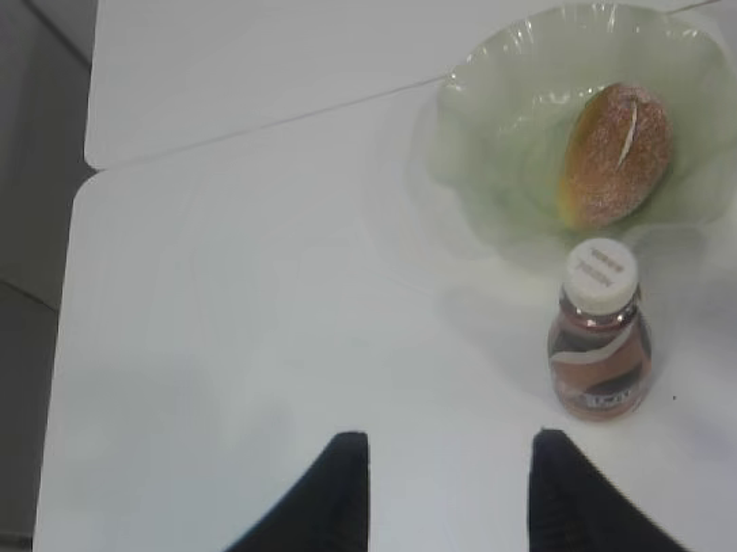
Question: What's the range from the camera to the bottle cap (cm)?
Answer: 29.0 centimeters

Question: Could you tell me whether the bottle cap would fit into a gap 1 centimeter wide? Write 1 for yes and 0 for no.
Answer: 0

